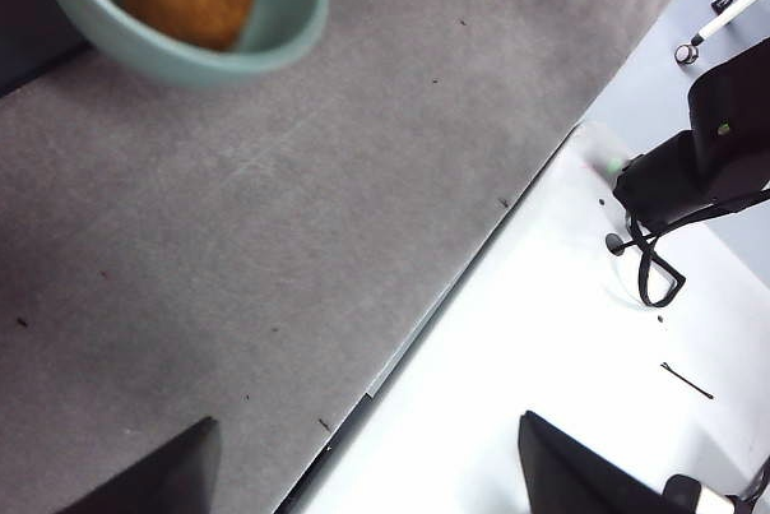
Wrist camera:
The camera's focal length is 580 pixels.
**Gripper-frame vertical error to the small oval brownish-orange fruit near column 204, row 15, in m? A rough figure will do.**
In the gripper frame, the vertical correction needed to align with the small oval brownish-orange fruit near column 204, row 15 is 0.10 m up.

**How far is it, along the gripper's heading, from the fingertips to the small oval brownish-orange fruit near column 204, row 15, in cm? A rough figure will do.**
22 cm forward.

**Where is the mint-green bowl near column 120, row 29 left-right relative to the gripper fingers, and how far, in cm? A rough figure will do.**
11 cm left, roughly.

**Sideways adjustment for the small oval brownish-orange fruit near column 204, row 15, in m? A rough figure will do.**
For the small oval brownish-orange fruit near column 204, row 15: 0.09 m left.

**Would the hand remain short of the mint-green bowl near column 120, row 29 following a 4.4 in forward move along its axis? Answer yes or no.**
yes

